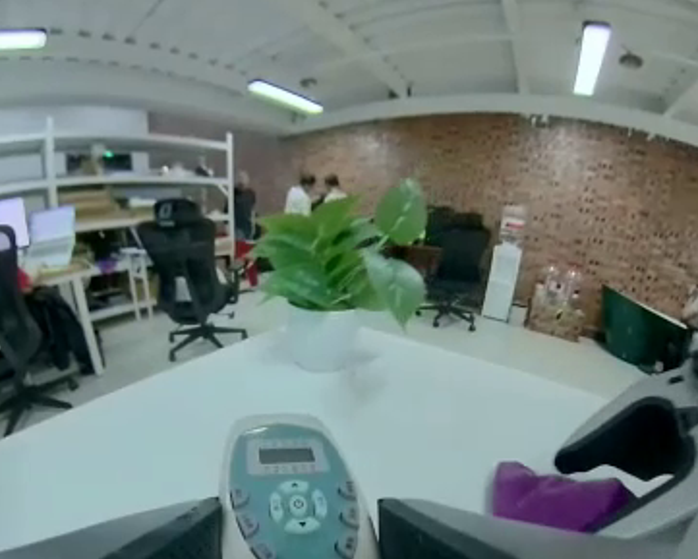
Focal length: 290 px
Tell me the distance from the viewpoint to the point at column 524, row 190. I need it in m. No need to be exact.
3.42 m
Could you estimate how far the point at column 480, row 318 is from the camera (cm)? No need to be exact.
340 cm
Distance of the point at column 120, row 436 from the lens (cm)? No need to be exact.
19 cm
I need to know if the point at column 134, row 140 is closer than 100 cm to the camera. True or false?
False
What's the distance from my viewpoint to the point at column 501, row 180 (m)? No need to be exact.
3.54 m
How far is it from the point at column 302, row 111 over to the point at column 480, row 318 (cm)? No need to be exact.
405 cm
